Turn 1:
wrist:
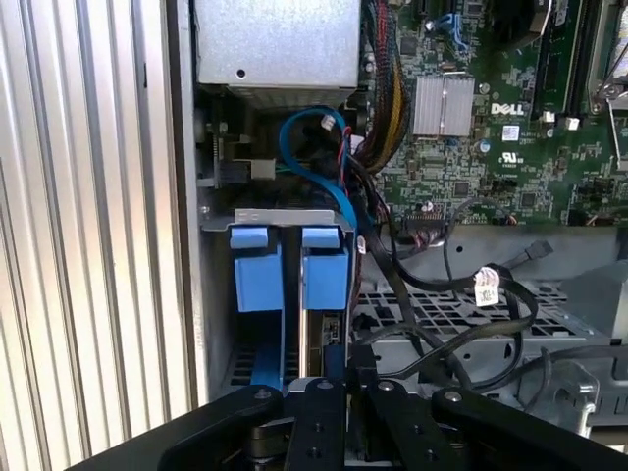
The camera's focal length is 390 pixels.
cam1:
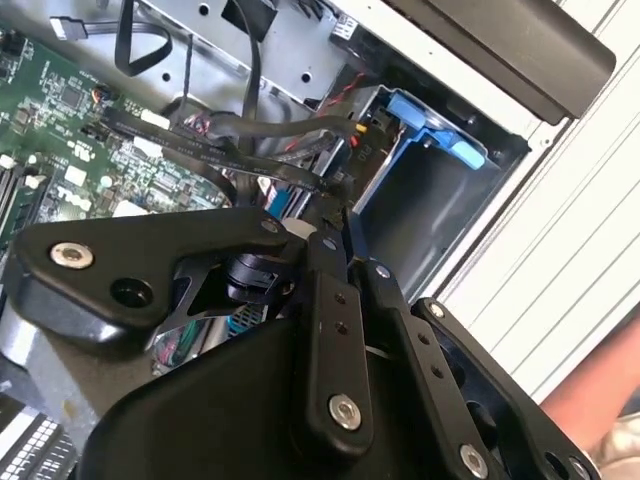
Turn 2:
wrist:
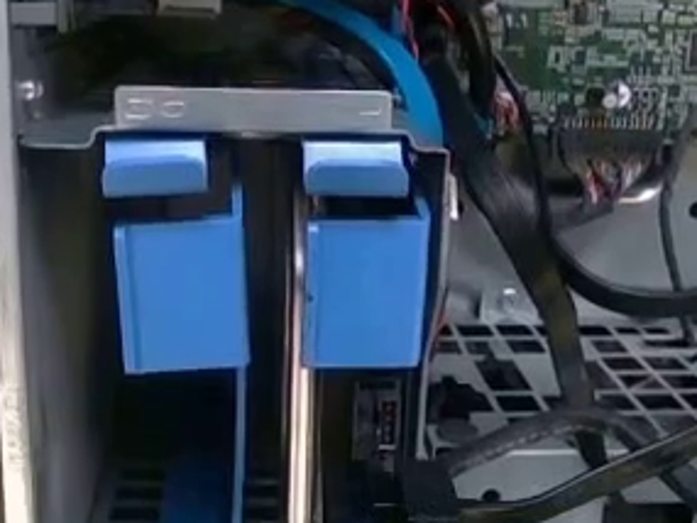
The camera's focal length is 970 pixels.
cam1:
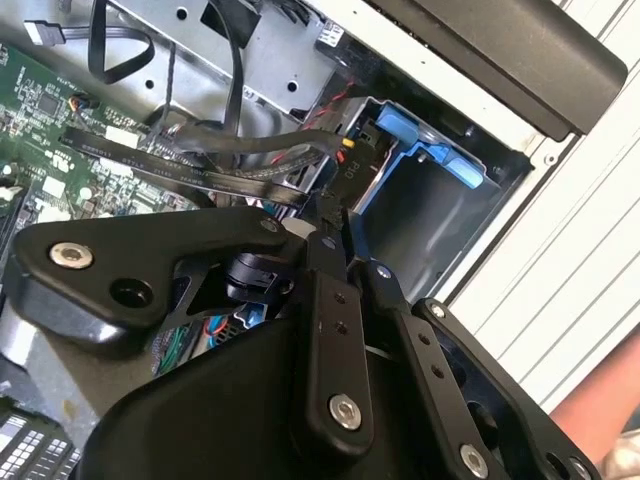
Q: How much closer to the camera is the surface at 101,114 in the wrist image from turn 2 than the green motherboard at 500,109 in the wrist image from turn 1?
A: 0.134 m
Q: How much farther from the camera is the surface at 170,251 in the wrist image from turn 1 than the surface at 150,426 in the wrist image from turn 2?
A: 0.051 m
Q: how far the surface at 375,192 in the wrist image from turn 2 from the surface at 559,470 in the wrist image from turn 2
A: 0.117 m
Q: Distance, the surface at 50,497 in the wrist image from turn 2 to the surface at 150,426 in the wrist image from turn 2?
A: 0.096 m
